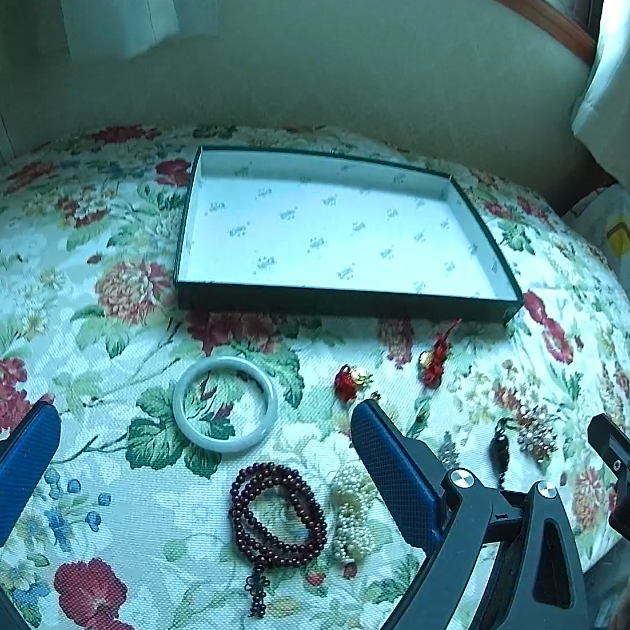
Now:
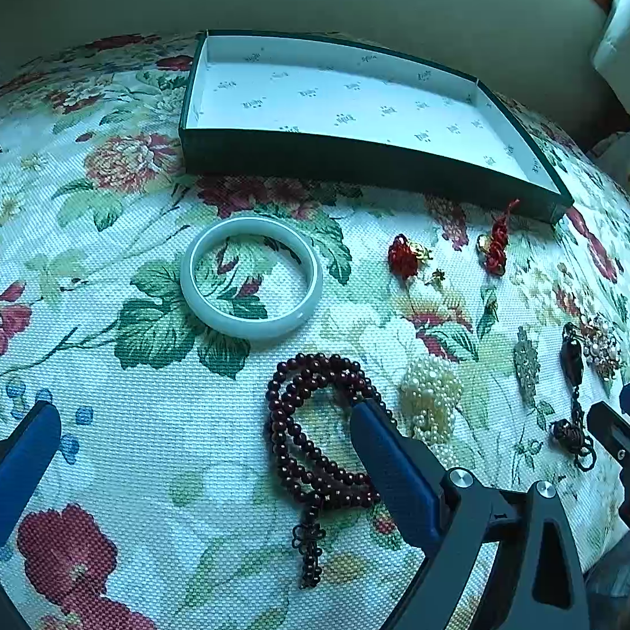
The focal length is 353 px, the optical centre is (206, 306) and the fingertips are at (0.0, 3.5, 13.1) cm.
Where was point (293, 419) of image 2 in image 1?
[248, 508]
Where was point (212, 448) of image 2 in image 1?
[193, 524]
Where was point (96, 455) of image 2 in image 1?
[113, 526]
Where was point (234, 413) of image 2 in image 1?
[208, 501]
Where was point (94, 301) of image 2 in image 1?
[109, 417]
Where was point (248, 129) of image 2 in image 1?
[228, 282]
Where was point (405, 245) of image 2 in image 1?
[348, 374]
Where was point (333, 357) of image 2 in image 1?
[279, 466]
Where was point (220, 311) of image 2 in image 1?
[200, 431]
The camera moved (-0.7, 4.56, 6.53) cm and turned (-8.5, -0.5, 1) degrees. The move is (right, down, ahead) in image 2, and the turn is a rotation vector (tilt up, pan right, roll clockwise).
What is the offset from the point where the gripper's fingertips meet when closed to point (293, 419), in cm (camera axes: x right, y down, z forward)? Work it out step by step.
In image 1: (248, 508)
Lens distortion: large, but it mostly cancels out here
Corrected for the turn = (248, 508) rotated by (8.5, 0.5, -1) degrees = (251, 443)
Shift in x = 251 - 293 = -42 px
Pixels from centre = 251 - 206 = 45 px
Depth = (focal length * move right - pixels from centre * move ahead) / shift = (353 * (-0.7) - 45 * 6.53) / (-42) = (-247.1 - 293.85) / (-42) = -540.95 / (-42) = 12.9 cm
Right of the camera ~ 3.4 cm
Down from the camera ~ 4.4 cm
Offset = (right, down, depth) - fingertips = (3.4, 4.4, 12.9) - (0.0, 3.5, 13.1) = (3.4, 0.9, -0.2) cm
Is that point where the fingertips would close? maybe
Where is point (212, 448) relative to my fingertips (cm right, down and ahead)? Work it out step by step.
In image 1: (193, 524)
Lens distortion: too large to triangulate
Depth by eye ~ 13.8 cm
Right of the camera ~ 0.3 cm
Down from the camera ~ 5.9 cm
Offset = (right, down, depth) - fingertips = (0.3, 5.9, 13.8) - (0.0, 3.5, 13.1) = (0.3, 2.4, 0.7) cm
Is that point where the fingertips would close? no
